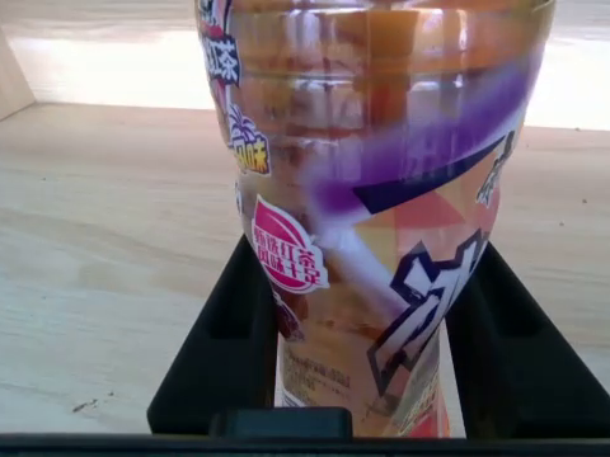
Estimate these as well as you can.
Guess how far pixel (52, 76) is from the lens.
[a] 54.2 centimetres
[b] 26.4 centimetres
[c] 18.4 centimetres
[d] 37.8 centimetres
a
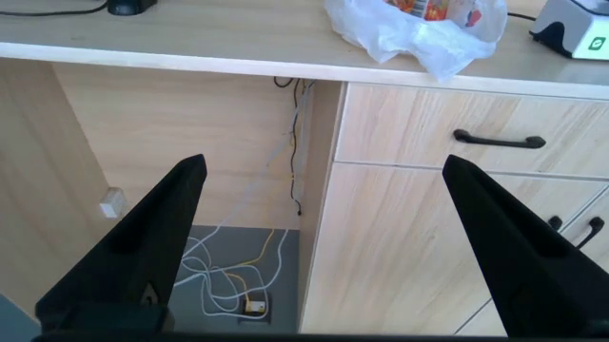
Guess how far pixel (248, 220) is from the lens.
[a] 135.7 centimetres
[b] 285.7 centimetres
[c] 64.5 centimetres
a
